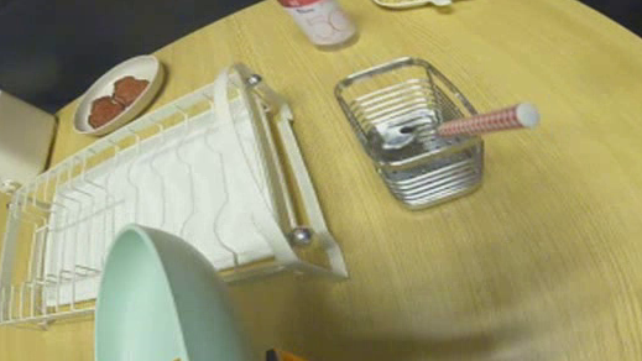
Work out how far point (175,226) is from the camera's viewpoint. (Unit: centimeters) 41.4 cm
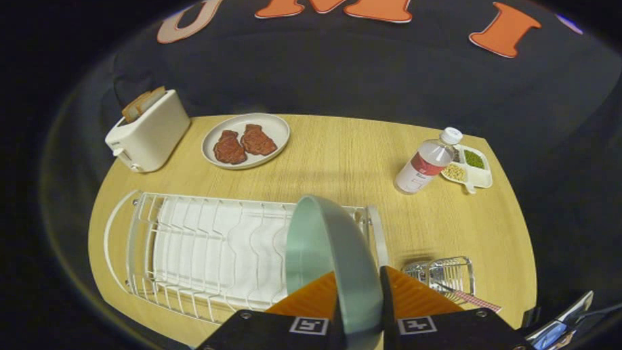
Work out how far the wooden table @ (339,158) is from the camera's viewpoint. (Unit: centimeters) 45.8 cm
